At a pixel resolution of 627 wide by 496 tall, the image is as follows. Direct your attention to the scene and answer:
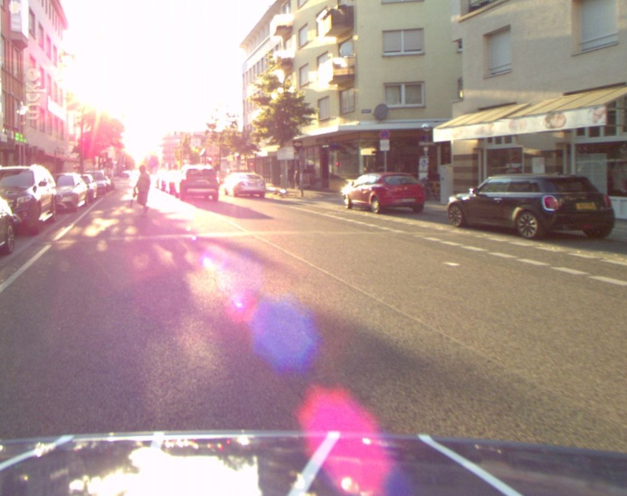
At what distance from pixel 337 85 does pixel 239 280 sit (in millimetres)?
28856

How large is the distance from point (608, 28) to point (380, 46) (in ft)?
51.6

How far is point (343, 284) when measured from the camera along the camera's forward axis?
7.78m

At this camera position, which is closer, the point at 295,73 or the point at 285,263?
the point at 285,263

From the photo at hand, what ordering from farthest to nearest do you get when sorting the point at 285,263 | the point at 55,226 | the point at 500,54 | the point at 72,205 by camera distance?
the point at 500,54 → the point at 72,205 → the point at 55,226 → the point at 285,263

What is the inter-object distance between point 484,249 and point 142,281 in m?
7.52

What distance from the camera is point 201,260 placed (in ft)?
30.1

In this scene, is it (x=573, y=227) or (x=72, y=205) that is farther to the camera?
(x=72, y=205)

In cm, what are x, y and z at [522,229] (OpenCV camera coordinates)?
(430, -51, 1333)

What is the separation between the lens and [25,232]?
13104mm

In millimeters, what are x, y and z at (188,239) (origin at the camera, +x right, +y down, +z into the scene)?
(-2957, -159, 11971)

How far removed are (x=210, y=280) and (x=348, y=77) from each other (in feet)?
86.5

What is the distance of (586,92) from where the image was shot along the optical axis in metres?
17.5

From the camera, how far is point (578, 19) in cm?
1762

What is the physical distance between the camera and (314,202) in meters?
27.2

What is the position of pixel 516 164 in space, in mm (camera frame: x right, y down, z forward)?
(6863, -3152, 21397)

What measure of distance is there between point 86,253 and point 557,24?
16.2 m

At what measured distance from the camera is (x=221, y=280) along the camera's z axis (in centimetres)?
774

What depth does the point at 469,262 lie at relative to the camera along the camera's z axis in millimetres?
10306

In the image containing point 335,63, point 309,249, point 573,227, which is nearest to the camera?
point 309,249

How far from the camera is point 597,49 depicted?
57.0ft

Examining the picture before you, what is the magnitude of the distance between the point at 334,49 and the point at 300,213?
61.8 feet

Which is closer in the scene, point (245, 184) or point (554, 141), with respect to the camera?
point (554, 141)
